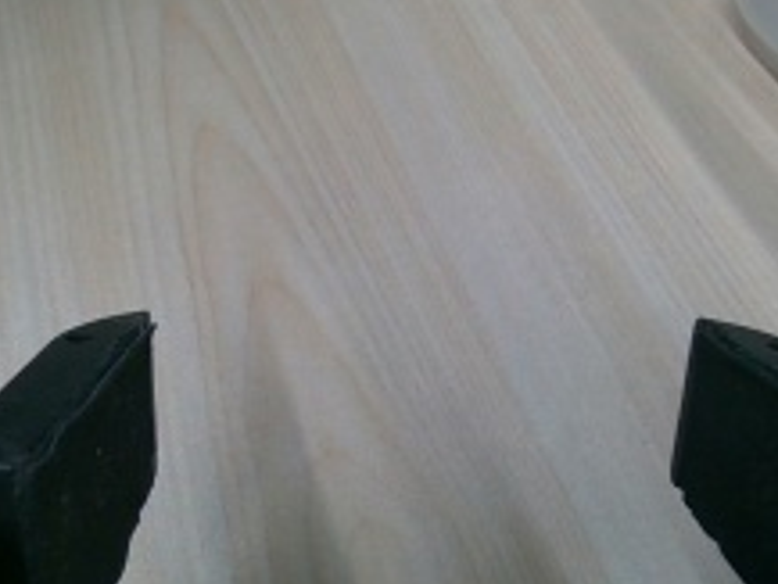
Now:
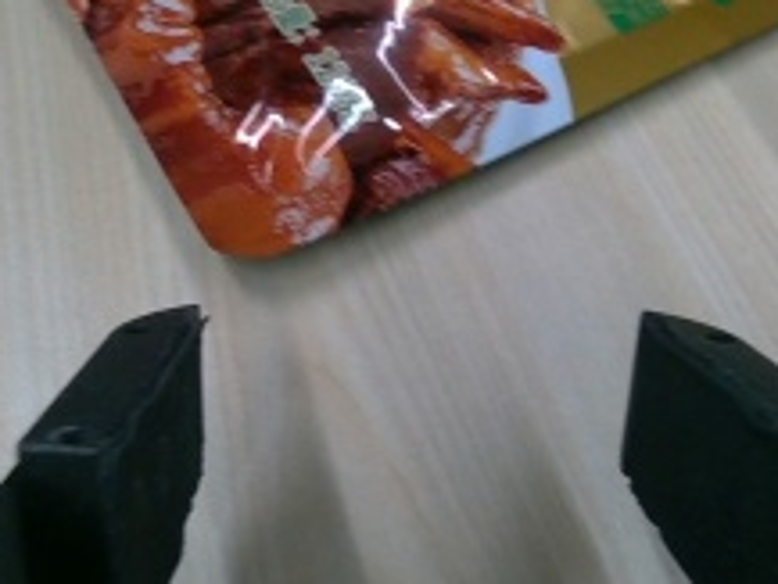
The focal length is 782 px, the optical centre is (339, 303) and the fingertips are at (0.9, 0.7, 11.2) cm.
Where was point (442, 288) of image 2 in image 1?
[401, 268]
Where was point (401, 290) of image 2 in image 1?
[364, 271]
